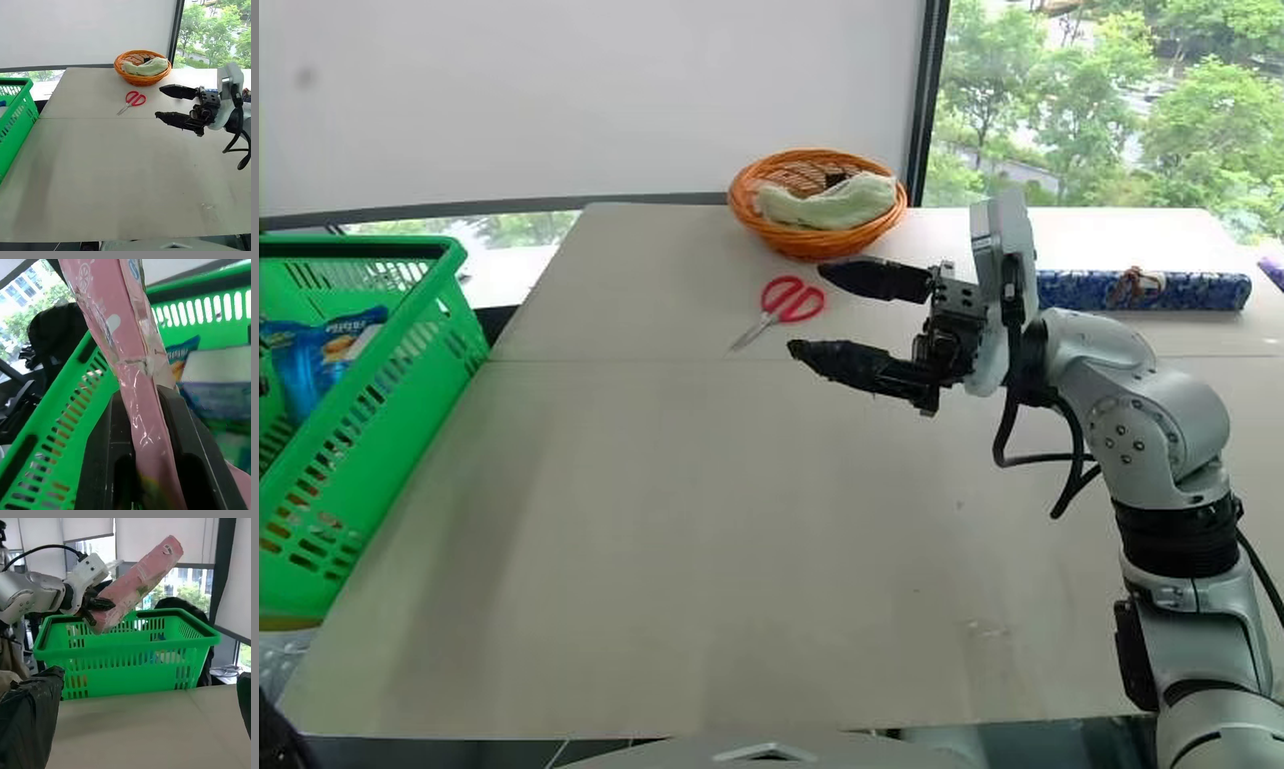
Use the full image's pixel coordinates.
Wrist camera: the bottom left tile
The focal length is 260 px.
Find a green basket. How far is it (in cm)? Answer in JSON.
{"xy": [132, 661], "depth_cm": 53.6}
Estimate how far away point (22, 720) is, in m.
0.064
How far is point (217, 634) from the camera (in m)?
0.536
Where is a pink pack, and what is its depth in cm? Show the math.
Location: (135, 580)
Edges: (125, 573), (145, 595)
Size in pixels = sqrt((145 - 125)**2 + (595 - 573)**2) = 30 px
Actual size ~ 6.4 cm
Distance from the camera = focal length * actual size / size in pixels = 260 * 6.4 / 30 = 55.5 cm
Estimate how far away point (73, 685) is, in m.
0.553
